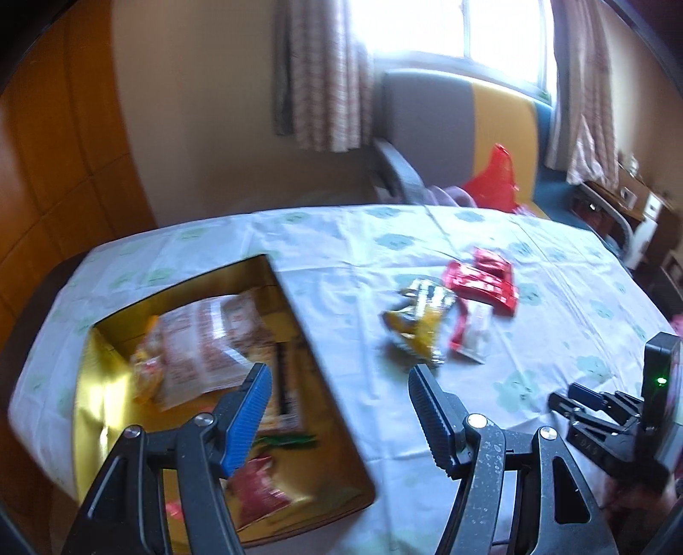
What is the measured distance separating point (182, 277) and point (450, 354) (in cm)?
39.3

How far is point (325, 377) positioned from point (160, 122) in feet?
5.431

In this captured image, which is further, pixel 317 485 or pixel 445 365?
pixel 445 365

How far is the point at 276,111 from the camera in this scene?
0.997 m

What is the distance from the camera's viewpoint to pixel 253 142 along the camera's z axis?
1.138 metres

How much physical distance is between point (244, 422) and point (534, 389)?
0.949 ft

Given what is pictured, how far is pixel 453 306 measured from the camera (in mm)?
309

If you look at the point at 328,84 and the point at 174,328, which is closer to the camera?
the point at 174,328

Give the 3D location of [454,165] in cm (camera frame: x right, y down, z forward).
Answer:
(49.6, -57.4, 94.9)

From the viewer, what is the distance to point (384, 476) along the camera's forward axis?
0.175 metres

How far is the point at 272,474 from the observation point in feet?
0.581

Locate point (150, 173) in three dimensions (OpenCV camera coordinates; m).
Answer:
(-1.186, -0.778, 1.189)

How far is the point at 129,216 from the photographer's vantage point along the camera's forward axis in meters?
1.155

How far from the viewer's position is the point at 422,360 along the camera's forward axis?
0.844ft

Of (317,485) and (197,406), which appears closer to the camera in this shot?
(317,485)

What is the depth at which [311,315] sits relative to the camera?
0.986ft

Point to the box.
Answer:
[206,411]

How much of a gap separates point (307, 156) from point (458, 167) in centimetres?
74.6
